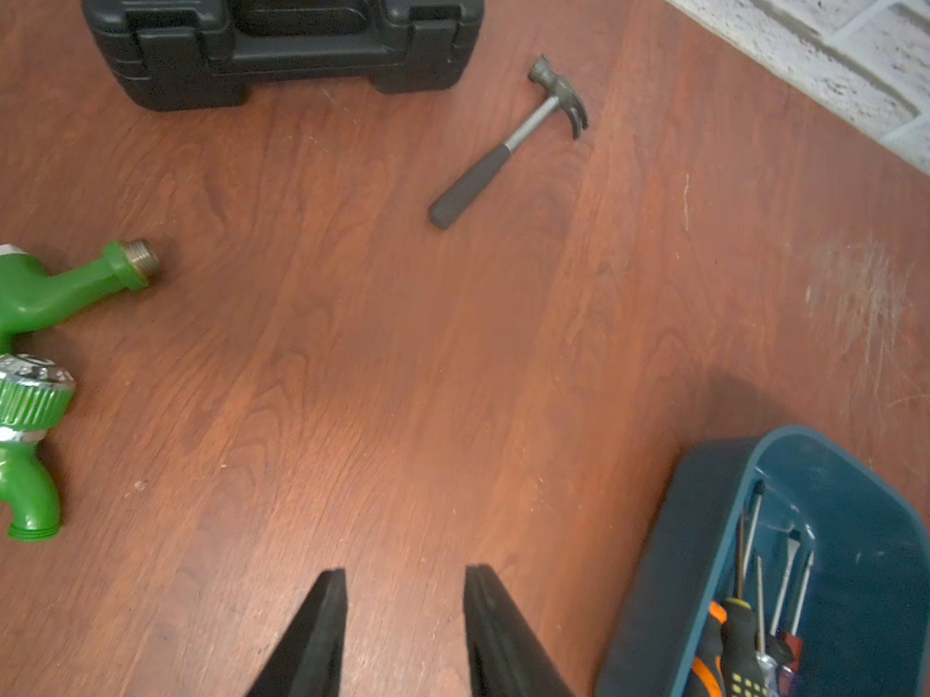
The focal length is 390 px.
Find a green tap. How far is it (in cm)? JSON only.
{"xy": [31, 300], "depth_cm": 21.2}
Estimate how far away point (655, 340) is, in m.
0.322
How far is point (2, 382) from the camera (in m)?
0.191
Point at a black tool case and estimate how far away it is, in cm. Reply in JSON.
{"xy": [186, 50], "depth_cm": 22.2}
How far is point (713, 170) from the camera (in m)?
0.368
